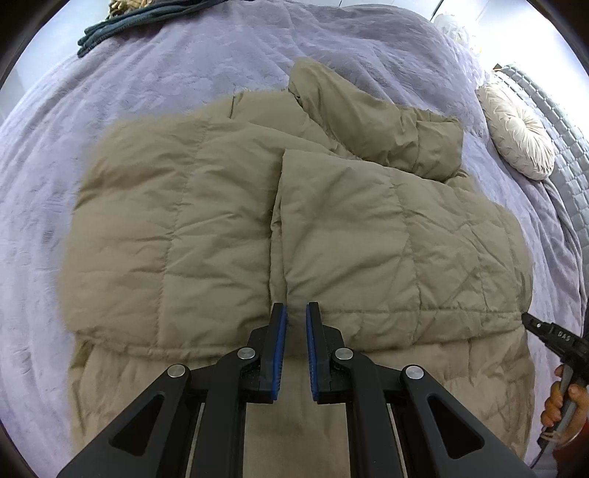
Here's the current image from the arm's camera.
Work out how far the surface at (333, 110) is from the surface at (230, 91).
13.3 cm.
Work out how far the surface at (350, 231) is from the surface at (483, 336).
19.5 cm.
Work out how far the surface at (193, 188) is from the surface at (376, 133).
16.9 cm.
Now determine: the surface at (230, 91) or the surface at (483, 336), which is farther from the camera?
The surface at (230, 91).
What depth does the camera see the surface at (480, 227) at?
18.2 cm.
